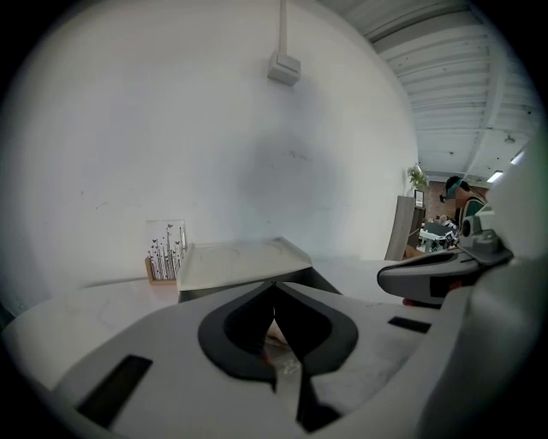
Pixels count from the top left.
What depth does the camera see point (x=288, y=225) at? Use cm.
36.9cm
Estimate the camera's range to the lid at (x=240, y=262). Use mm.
236mm
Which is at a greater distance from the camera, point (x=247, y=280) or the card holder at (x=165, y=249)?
The card holder at (x=165, y=249)
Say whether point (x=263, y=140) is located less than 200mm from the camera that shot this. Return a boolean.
False
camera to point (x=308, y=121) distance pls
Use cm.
33.0cm
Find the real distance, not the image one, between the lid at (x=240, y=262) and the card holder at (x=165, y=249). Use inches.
7.0in
